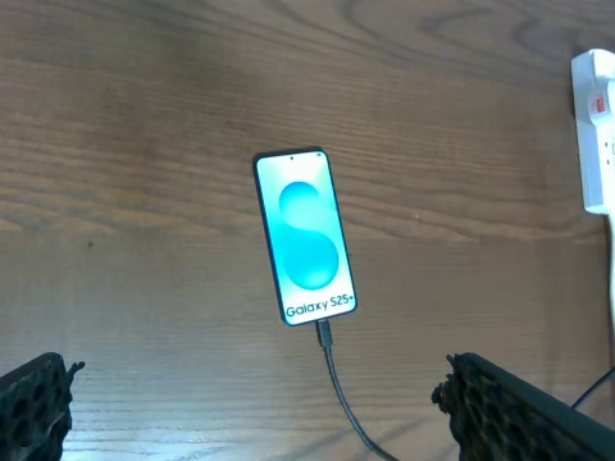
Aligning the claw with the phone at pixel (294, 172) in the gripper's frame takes 3.6 centimeters to the right and 5.1 centimeters down.
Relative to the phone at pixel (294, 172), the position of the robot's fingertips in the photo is lower.
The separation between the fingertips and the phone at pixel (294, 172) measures 31.1 centimeters.
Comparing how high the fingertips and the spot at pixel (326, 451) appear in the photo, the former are higher.
